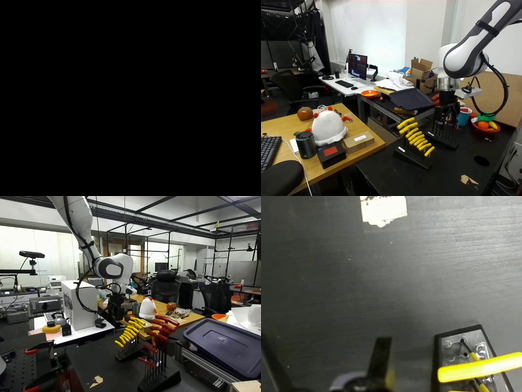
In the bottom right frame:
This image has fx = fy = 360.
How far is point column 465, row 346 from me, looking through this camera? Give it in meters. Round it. Maybe 0.40 meters.
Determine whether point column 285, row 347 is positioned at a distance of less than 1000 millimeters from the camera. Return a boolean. true
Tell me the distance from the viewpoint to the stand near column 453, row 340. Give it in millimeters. 409 millimeters from the camera.
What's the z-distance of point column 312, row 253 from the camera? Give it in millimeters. The camera is 407 millimeters from point column 312, row 253.
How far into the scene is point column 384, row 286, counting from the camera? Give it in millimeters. About 411 millimeters.
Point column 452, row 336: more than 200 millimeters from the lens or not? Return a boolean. true
